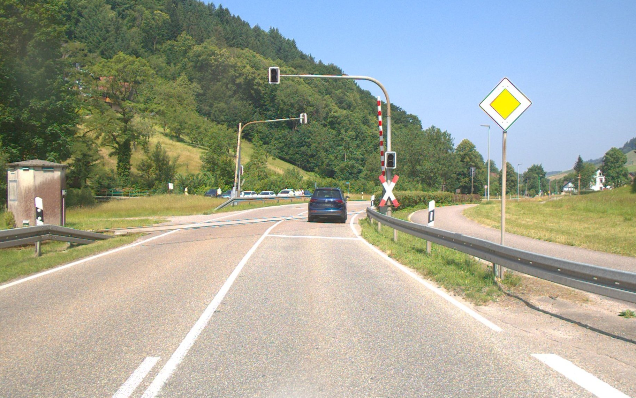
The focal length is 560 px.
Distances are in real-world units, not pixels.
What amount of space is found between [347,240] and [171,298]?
10560mm

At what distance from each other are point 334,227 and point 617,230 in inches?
440

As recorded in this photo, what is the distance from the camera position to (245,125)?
39418 millimetres

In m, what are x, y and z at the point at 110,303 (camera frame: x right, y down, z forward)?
(-2.67, 1.27, 7.24)

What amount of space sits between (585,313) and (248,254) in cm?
789

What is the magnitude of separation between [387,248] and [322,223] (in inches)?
426

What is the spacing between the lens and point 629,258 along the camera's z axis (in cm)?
1195

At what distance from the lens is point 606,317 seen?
22.8 feet

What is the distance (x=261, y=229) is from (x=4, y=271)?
12521 mm

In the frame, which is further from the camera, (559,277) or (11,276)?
(11,276)

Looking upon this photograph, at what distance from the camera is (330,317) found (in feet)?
22.8

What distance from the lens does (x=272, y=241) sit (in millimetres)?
17003

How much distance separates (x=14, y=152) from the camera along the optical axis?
134 ft

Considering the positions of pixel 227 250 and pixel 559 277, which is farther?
pixel 227 250

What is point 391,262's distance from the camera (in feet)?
41.4

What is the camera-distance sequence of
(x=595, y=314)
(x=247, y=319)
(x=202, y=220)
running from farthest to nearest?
(x=202, y=220), (x=595, y=314), (x=247, y=319)

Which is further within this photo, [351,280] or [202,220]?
[202,220]

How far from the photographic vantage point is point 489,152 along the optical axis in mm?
43697

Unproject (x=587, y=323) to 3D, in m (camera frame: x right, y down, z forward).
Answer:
(3.21, 1.41, 6.73)

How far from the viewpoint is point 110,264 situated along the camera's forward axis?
35.9 feet

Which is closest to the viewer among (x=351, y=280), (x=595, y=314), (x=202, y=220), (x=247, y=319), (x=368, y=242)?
(x=247, y=319)

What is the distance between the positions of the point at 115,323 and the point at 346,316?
273 centimetres

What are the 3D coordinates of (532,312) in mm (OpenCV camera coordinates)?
(2803, 1414, 7363)
